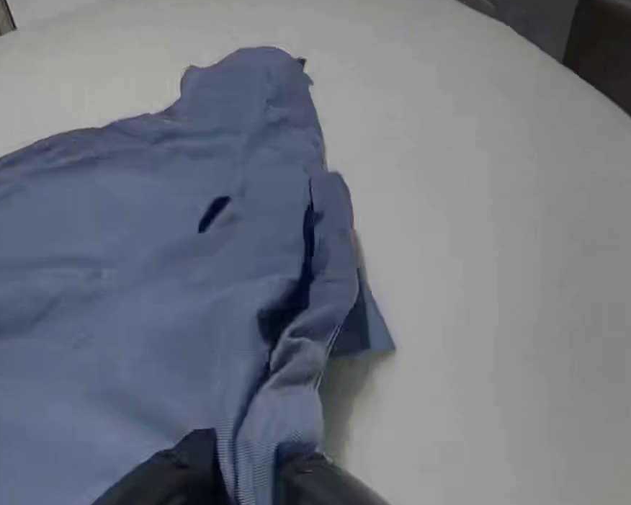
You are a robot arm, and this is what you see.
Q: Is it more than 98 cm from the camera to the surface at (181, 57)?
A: No.
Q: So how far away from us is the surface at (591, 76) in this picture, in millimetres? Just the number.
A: 1285
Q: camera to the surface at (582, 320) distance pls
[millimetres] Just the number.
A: 206
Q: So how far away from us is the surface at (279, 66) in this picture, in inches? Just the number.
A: 16.0
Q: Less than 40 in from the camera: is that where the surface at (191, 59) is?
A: Yes.
